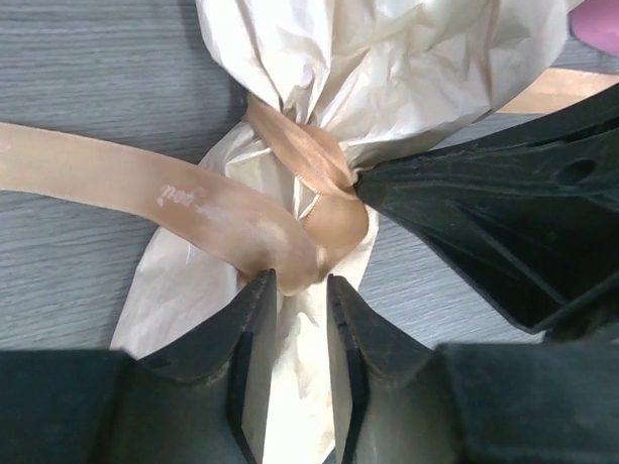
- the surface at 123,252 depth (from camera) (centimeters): 18.8
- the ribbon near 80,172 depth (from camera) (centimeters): 17.2
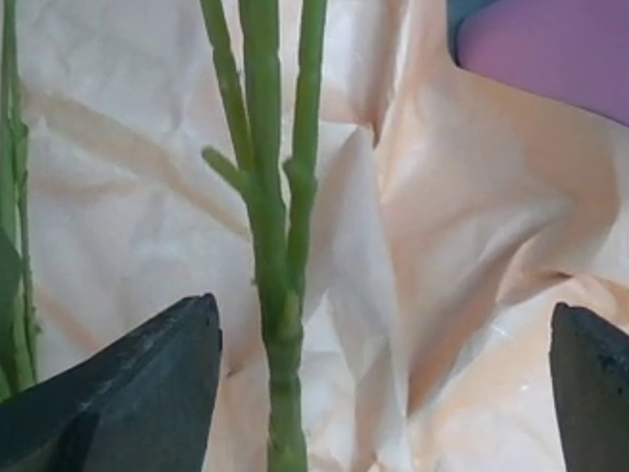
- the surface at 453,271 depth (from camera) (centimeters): 25.2
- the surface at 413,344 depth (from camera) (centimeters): 24.0
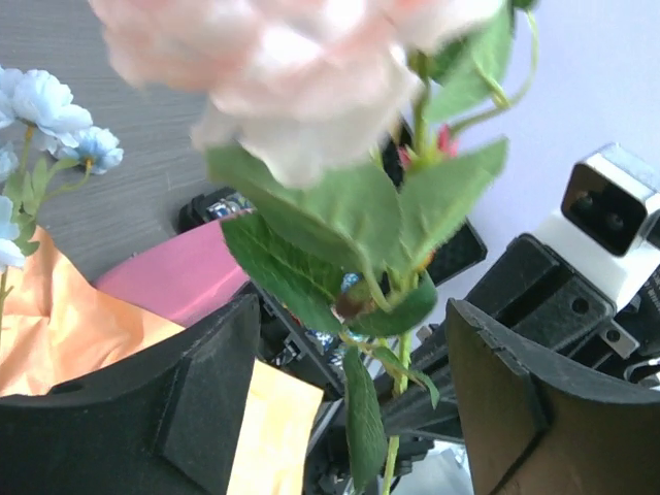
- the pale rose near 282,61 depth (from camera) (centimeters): 6.0
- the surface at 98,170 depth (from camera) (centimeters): 52.1
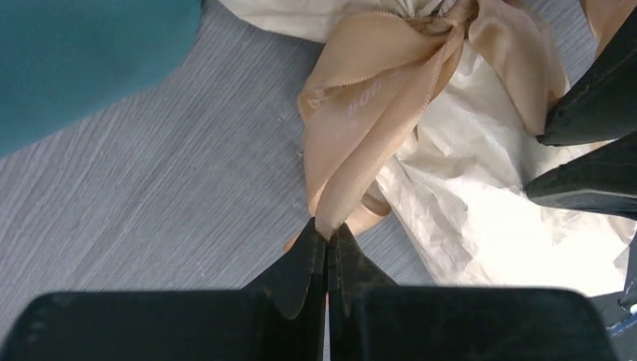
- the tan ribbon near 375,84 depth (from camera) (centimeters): 15.2
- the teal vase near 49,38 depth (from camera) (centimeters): 9.6
